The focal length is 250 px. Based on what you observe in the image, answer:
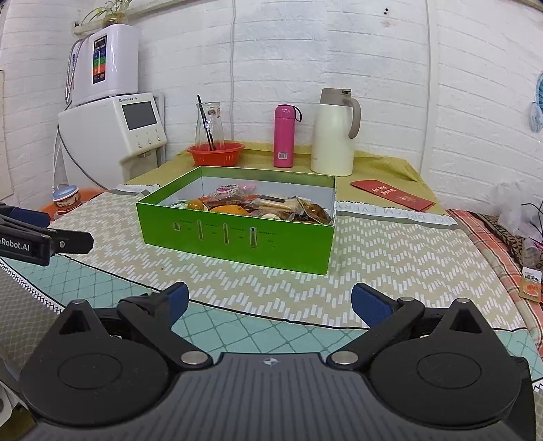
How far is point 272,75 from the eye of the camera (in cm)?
75.2

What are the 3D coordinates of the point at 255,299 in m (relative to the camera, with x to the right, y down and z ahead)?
(-0.018, 0.086, 0.271)

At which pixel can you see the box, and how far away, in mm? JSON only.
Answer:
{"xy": [236, 238], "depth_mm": 316}

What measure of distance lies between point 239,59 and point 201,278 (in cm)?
76.5

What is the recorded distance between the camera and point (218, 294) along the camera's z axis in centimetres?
27.7

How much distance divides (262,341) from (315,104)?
0.746 meters

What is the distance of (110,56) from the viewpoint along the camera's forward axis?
614 millimetres

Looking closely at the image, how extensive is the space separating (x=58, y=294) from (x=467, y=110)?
1.127m

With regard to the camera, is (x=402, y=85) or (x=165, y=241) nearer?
(x=165, y=241)

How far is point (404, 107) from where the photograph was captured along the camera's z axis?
69.3cm

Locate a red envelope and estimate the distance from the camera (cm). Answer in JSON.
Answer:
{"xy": [392, 195], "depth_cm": 57.9}

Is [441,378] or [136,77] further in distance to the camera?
[136,77]

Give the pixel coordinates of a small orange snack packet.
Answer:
(531,288)

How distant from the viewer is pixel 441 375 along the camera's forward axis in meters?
0.041

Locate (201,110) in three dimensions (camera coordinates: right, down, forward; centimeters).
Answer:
(-21.0, -33.2, 70.6)

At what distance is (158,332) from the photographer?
64mm

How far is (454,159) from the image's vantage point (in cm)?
70.7

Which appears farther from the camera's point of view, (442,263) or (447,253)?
(447,253)

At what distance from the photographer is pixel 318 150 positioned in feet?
2.401

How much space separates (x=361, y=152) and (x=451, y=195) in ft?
1.237
